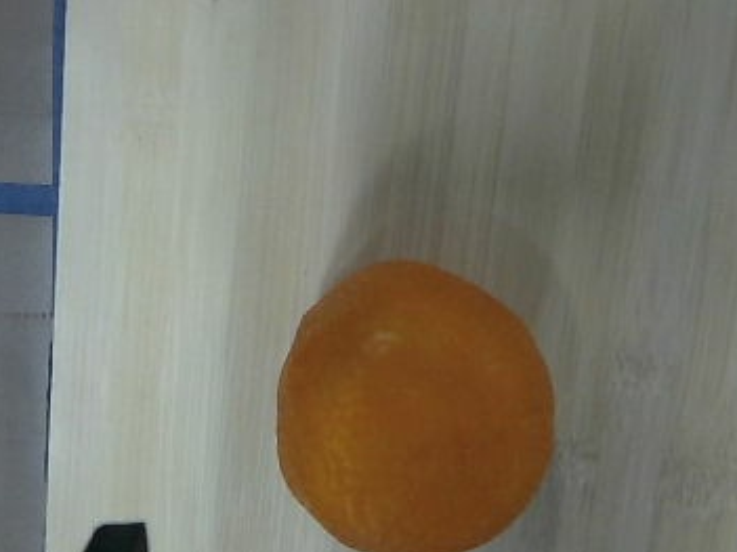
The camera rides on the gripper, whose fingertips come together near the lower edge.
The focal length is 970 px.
How far sideways, vertically and forward or back is the orange from the tool tip?
0.1 cm left, 0.7 cm up and 6.6 cm forward, relative to the hand.

To line the tool tip up with the wooden cutting board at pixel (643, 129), do you move up or down in the image?
Up, in the camera frame.

Would moving the gripper 20 cm in its pointing direction leave it still before the wooden cutting board? True or false?
false

Should the end effector go left or right so it's aligned with the wooden cutting board?
Right, no doubt.

